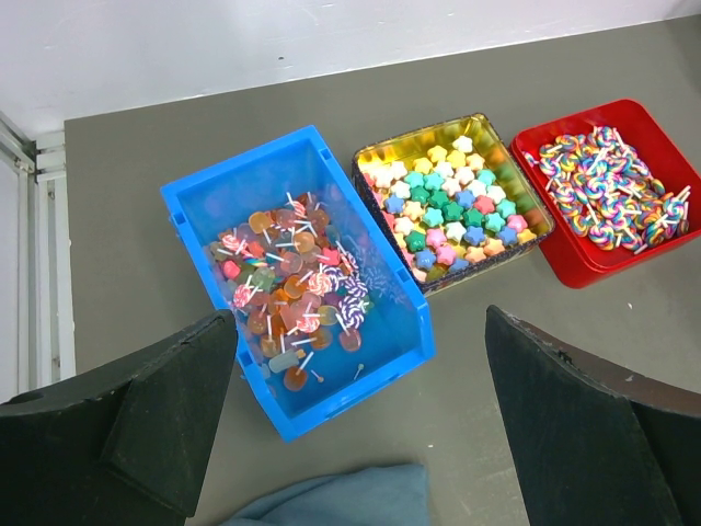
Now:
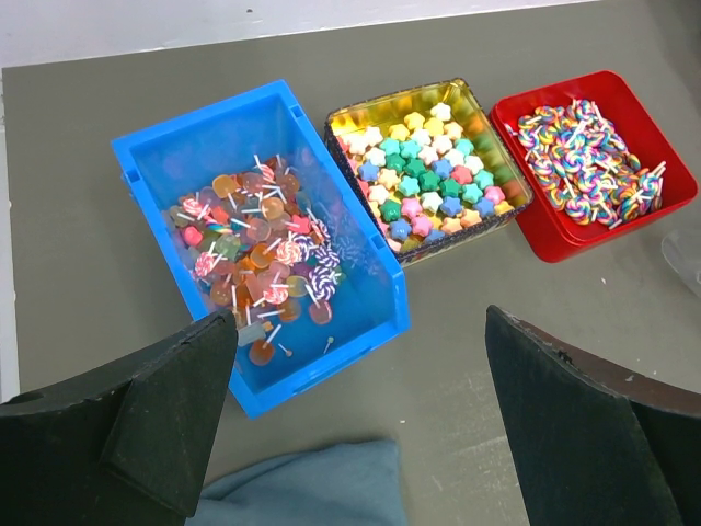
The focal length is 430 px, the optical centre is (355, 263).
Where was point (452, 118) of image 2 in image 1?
[474, 150]
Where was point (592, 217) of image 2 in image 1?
[616, 242]
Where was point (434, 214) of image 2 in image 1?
[458, 243]
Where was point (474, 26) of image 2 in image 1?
[494, 60]
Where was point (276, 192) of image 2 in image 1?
[307, 227]
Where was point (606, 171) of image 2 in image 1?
[629, 196]
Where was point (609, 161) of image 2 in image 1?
[632, 186]
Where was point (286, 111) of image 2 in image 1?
[316, 153]
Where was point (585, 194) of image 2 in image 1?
[608, 220]
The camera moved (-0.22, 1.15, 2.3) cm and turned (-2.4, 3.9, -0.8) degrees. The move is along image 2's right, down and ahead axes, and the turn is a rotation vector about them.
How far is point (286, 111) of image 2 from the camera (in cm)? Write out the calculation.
In image 1: (316, 153)
Lens distortion: small
Corrected for the turn = (316, 153) rotated by (2.4, -3.9, 0.8) degrees = (287, 132)
Disparity in y = 132 − 111 = 21 px
Pixels from centre = 132 − 263 = -131 px
Depth = (focal length × move down − pixels from centre × move ahead) ÷ disparity = (430 × 1.15 − (-131) × 2.3) ÷ 21 = (494.5 − (-301.3)) ÷ 21 = 795.8 ÷ 21 = 37.9 cm
